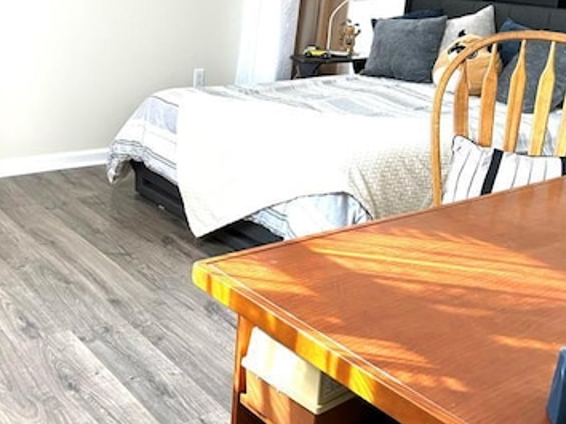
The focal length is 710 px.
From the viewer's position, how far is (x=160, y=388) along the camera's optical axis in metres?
2.15

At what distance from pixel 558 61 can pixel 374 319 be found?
2.96m

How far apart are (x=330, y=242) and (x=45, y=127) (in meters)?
3.16

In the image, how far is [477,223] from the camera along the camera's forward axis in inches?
54.7

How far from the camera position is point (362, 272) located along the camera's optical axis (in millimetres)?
1126

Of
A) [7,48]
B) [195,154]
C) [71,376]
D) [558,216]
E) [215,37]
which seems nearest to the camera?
[558,216]

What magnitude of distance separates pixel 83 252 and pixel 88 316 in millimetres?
565

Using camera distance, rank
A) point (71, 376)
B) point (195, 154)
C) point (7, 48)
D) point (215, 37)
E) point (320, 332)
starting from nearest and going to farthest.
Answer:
point (320, 332), point (71, 376), point (195, 154), point (7, 48), point (215, 37)

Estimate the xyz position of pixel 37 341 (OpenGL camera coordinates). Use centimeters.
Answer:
(-82, -43, -231)

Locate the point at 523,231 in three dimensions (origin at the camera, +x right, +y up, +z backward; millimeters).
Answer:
(434, -33, -1367)

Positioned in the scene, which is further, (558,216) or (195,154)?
(195,154)

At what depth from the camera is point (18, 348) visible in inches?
89.2

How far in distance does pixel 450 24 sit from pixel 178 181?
188cm

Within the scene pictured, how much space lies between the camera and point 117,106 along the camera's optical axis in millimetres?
4262

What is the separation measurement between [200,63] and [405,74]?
1388 millimetres

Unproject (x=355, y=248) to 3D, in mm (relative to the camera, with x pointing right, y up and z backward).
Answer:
(118, -60, -1212)

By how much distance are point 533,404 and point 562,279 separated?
38 cm

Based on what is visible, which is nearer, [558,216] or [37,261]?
[558,216]

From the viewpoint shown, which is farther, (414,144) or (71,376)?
(414,144)

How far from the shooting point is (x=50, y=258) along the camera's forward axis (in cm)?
293

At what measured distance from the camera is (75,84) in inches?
159

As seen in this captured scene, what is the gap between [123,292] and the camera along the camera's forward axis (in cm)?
271

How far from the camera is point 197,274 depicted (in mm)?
1098
